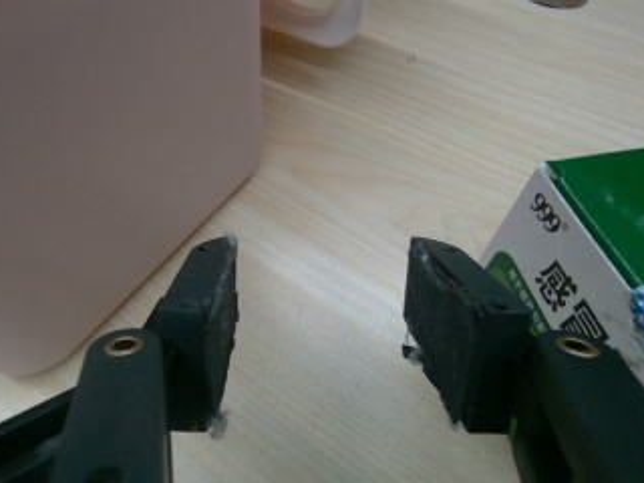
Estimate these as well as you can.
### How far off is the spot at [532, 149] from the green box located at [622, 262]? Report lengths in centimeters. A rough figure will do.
15cm

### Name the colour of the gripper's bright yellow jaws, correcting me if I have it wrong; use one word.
Black

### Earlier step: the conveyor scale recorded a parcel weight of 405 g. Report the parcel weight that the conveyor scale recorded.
405 g

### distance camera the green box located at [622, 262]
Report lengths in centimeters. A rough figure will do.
10cm

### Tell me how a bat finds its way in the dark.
Many bats use echolocation, making calls and listening for the echoes.

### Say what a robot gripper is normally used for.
It is used to grasp, hold and move objects.

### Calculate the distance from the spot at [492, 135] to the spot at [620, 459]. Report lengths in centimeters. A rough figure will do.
22cm

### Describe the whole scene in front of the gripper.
Two black gripper jaws are held open over a pale wood-grain surface. A large, smooth, pale pinkish object stands on the left, and a green and white box printed with Chinese characters is on the right.

